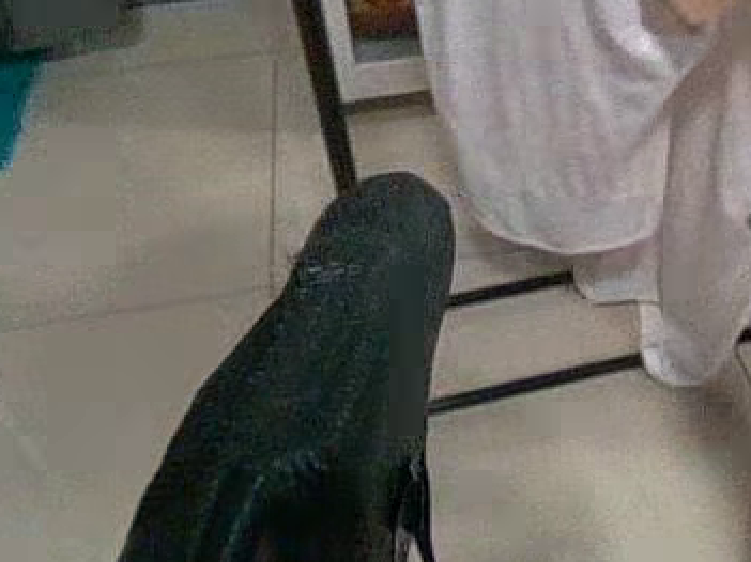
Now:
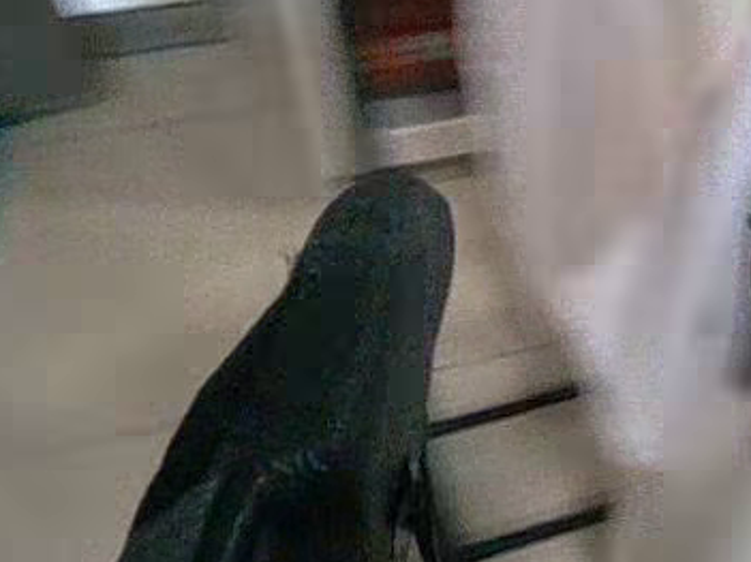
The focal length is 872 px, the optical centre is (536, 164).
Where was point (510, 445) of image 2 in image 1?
[463, 320]
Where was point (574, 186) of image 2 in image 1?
[493, 57]
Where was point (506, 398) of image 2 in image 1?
[463, 284]
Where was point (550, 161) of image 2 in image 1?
[473, 35]
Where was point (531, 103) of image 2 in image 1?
out of view
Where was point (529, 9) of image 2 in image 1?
out of view
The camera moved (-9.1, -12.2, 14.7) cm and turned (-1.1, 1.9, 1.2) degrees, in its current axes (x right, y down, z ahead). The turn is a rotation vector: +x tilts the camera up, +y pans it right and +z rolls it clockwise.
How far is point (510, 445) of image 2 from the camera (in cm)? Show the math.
Match in image 1: (463, 320)
Lens distortion: small
With the camera's turn undone = (463, 320) rotated by (1.1, -1.9, -1.2) degrees = (437, 305)
Shift in y = 305 − 445 = -140 px
Pixels from centre = 305 − 164 = 141 px
Depth = (focal length × move down − pixels from centre × move ahead) / shift = (872 × (-12.2) − 141 × 14.7) / (-140) = (-10638.4 − 2072.7) / (-140) = -12711.1 / (-140) = 90.8 cm
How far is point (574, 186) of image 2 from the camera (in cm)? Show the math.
Match in image 1: (493, 57)
Lens distortion: small
With the camera's turn undone = (493, 57) rotated by (1.1, -1.9, -1.2) degrees = (461, 41)
Shift in y = 41 − 186 = -145 px
Pixels from centre = 41 − 164 = -123 px
Depth = (focal length × move down − pixels from centre × move ahead) / shift = (872 × (-12.2) − (-123) × 14.7) / (-145) = (-10638.4 − (-1808.1)) / (-145) = -8830.3 / (-145) = 60.9 cm
